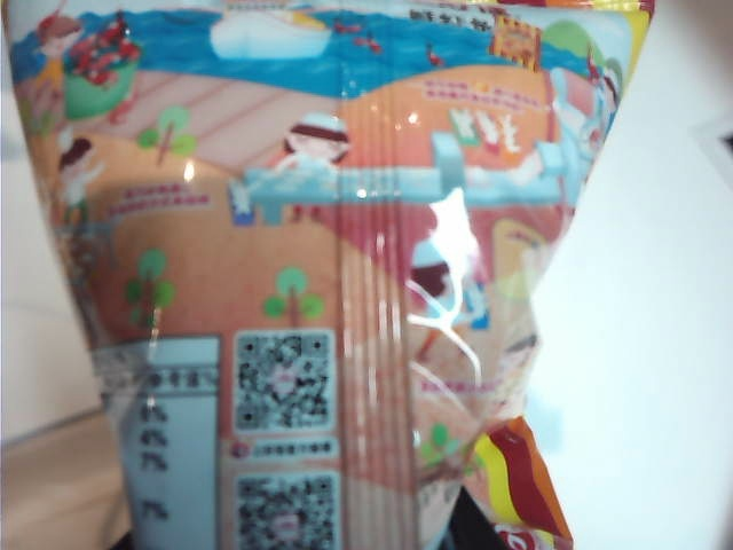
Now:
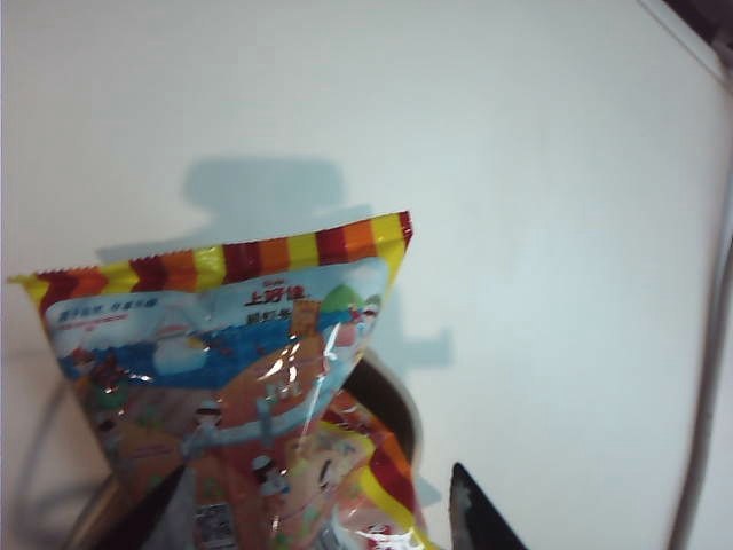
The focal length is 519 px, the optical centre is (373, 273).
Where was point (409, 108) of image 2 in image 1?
hidden
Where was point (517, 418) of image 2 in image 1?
out of view
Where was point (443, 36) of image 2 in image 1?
hidden
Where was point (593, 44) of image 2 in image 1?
[665, 197]
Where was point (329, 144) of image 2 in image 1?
hidden
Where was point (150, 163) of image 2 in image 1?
hidden
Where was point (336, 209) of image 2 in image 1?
hidden
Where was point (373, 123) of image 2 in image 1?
hidden
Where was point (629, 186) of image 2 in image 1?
[666, 352]
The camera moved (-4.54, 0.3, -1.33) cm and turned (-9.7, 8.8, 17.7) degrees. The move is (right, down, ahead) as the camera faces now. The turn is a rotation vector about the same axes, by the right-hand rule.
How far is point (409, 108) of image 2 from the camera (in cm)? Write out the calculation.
Same point in image 1: hidden, so can't triangulate
Estimated depth: about 32.6 cm
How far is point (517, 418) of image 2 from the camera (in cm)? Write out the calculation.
Same point in image 1: out of view, so can't triangulate
Estimated depth: about 30.0 cm
